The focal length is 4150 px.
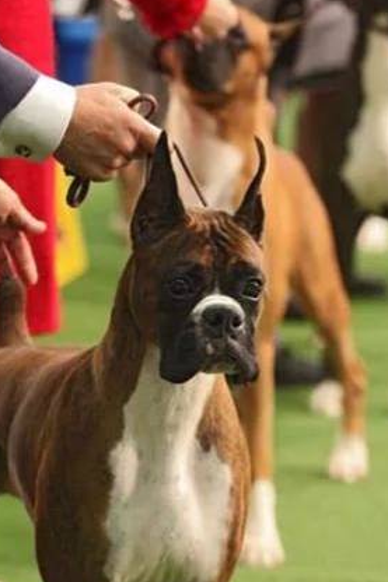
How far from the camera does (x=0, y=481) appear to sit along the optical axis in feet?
18.5

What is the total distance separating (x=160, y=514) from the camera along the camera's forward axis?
4884 millimetres

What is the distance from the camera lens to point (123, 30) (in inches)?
363

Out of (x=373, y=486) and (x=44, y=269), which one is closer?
(x=44, y=269)

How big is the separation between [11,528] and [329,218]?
180cm

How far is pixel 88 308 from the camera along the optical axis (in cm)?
1168

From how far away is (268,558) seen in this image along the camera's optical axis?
25.7ft

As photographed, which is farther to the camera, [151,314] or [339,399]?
[339,399]

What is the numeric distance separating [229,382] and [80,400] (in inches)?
9.2

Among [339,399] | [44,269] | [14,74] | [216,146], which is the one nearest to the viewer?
[14,74]

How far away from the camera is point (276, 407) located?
33.0ft

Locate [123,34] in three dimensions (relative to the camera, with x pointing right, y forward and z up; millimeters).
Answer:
(-156, 9231, 572)

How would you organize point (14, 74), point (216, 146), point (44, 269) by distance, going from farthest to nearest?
point (216, 146), point (44, 269), point (14, 74)

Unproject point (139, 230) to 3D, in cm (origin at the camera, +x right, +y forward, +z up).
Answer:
(-6, 471, 7)

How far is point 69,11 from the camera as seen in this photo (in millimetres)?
15547

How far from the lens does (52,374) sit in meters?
5.32

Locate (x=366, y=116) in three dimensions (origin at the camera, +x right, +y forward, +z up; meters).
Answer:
(0.40, 9.54, 0.40)

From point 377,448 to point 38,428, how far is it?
13.9ft

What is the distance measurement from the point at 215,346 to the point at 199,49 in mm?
3418

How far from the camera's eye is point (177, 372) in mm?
4570

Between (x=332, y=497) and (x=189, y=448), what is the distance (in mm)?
3800

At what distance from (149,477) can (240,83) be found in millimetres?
3184

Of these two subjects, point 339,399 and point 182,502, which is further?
point 339,399
